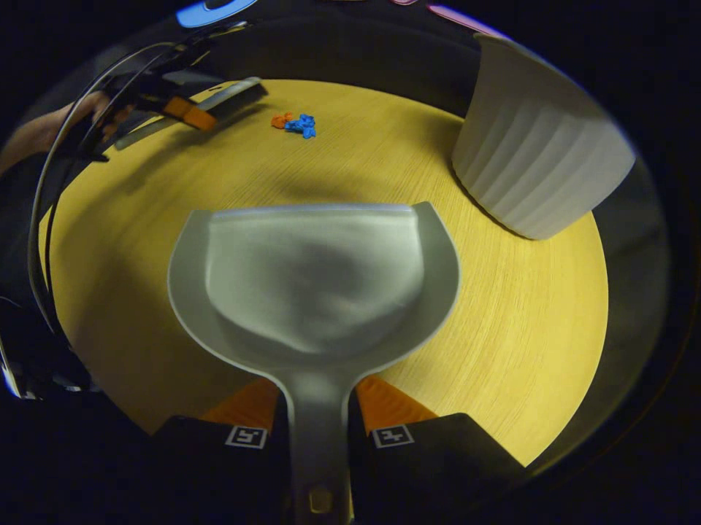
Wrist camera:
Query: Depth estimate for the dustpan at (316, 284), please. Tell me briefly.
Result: Maybe 16.1 centimetres.
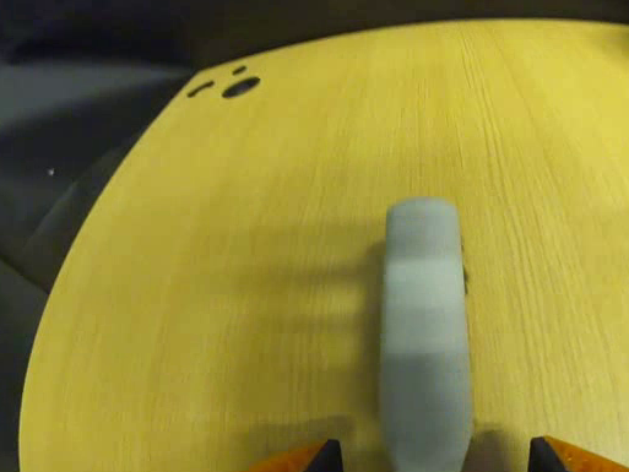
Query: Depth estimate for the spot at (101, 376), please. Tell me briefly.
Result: Maybe 22.9 centimetres.
